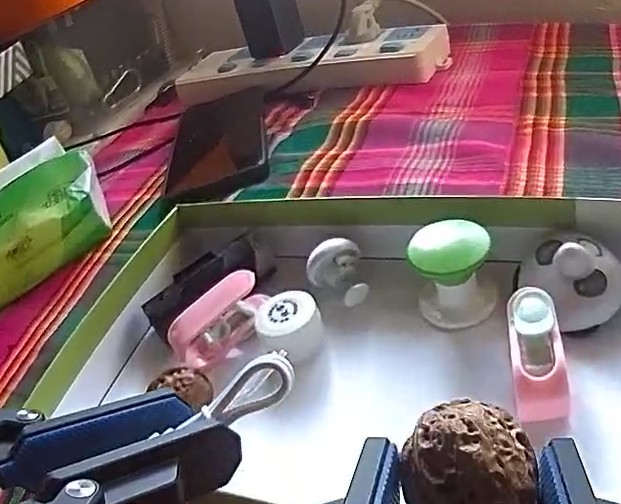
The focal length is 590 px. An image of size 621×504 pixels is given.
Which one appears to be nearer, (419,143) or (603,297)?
(603,297)

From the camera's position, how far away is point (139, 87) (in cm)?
65.9

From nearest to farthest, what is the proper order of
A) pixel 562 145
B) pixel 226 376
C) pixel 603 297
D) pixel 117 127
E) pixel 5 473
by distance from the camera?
pixel 5 473 < pixel 603 297 < pixel 226 376 < pixel 562 145 < pixel 117 127

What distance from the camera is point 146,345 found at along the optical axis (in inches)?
11.12

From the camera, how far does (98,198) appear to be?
386 millimetres

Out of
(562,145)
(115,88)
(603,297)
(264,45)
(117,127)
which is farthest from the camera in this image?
(115,88)

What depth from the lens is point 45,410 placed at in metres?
0.229

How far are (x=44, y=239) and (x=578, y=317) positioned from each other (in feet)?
1.054

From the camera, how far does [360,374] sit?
227 millimetres

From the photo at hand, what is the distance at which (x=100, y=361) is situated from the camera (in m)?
0.262

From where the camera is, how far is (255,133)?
0.421m

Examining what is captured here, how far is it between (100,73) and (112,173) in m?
0.200

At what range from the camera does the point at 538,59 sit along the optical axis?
429 millimetres

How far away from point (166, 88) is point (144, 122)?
89mm

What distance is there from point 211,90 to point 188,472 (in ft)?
1.472

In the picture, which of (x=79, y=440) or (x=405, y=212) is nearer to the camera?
(x=79, y=440)

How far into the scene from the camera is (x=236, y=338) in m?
0.258

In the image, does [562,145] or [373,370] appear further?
[562,145]

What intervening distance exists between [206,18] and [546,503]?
0.696 meters

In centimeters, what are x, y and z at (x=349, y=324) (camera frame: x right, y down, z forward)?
(1.7, 3.1, 25.1)

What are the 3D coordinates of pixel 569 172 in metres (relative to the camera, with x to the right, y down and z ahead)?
(0.137, -0.045, 0.293)

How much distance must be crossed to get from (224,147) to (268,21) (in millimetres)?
149

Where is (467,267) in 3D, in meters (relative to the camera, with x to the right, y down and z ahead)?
(0.058, 0.005, 0.212)
